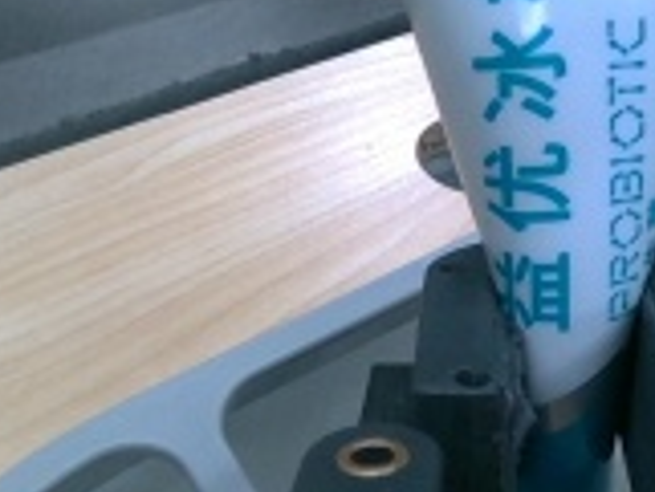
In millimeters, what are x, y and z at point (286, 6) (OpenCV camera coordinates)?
(-64, -420, 1590)

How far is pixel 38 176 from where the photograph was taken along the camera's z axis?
33.0cm

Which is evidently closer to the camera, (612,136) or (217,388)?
(612,136)

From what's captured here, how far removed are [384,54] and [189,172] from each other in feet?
0.344

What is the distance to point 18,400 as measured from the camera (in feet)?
0.857

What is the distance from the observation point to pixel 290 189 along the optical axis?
0.320 m

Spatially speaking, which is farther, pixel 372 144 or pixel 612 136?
pixel 372 144

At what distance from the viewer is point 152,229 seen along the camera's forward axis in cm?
30.8

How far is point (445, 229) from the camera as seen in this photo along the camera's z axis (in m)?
0.302

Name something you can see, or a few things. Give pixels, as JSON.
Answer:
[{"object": "white tube", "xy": [587, 46]}]

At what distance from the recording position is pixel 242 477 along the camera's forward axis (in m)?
0.111

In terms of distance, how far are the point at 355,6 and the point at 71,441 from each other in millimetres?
1540

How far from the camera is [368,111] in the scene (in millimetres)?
351

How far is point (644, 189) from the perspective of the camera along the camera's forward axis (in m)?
0.081

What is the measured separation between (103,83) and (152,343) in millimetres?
1229

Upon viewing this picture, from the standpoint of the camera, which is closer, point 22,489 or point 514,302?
point 514,302

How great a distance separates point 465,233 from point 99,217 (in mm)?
124

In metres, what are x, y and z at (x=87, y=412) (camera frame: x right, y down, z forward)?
(-0.065, 0.046, 0.257)
